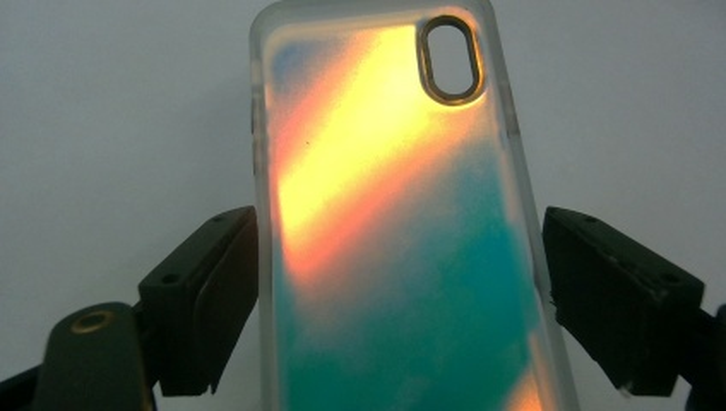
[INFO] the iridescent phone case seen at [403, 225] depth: 3.4 inches
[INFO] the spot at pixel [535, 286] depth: 3.3 inches
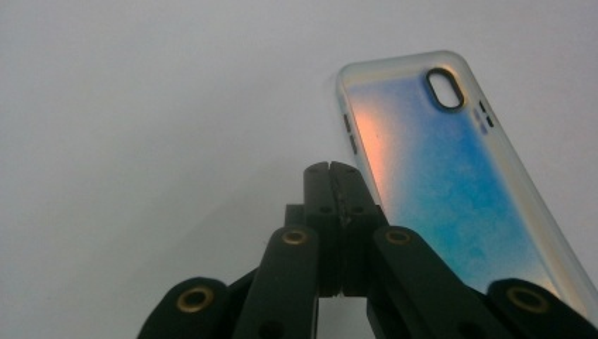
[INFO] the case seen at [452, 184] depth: 5.8 inches
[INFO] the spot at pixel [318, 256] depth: 2.5 inches
